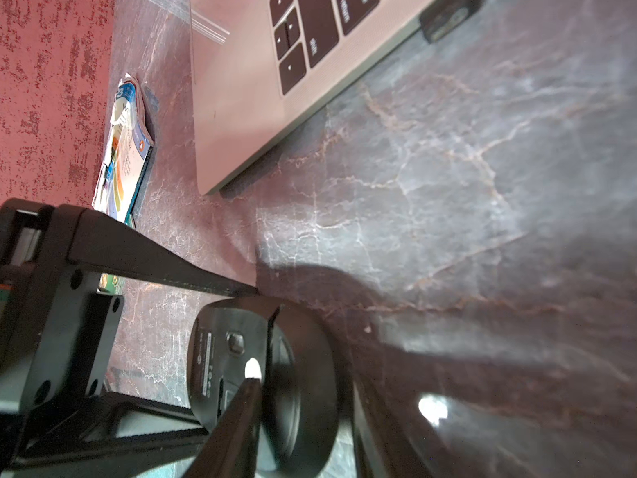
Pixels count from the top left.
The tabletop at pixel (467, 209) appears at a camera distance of eight centimetres.
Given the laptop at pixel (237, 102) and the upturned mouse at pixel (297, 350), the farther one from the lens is the laptop.
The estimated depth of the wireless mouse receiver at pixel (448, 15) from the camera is eight centimetres.
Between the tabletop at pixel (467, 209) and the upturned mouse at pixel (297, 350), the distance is seven centimetres.
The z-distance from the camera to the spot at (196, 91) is twenty centimetres.
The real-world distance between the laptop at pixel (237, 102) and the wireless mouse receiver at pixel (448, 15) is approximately eleven centimetres.
